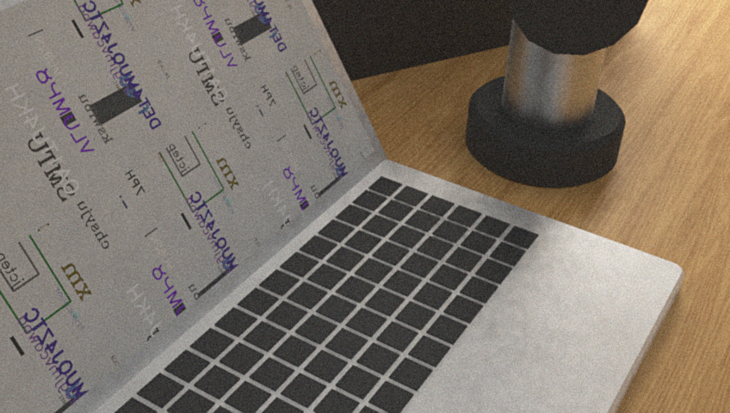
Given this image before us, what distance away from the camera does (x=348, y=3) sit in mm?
671

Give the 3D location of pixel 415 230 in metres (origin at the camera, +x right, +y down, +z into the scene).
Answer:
(0.030, 0.014, 0.533)

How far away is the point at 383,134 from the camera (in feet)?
2.122

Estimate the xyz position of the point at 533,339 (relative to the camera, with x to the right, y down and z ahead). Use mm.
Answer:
(88, 69, 462)

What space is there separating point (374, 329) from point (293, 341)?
0.140 ft

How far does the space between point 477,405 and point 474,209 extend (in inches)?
6.32

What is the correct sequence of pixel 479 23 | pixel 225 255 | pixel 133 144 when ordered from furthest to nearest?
pixel 479 23 > pixel 225 255 > pixel 133 144

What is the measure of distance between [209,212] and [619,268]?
9.26 inches

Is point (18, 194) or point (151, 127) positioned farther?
point (151, 127)

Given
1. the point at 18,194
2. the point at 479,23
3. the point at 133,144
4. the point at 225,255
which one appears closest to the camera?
the point at 18,194

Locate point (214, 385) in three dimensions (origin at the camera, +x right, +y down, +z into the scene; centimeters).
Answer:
(-7.3, 8.6, 42.9)

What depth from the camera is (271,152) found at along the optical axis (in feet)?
1.712

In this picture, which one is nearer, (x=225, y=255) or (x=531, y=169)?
(x=225, y=255)

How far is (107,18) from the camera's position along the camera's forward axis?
452mm

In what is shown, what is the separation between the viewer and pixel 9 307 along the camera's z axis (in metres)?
0.392

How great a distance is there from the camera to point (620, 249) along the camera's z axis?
525 mm

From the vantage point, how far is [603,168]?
1.961 feet

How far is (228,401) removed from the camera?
42.1 cm

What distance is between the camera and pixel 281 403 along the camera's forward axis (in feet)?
1.379

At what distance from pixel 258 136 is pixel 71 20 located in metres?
0.126

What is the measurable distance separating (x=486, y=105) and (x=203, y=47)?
0.212m

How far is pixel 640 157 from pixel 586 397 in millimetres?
254
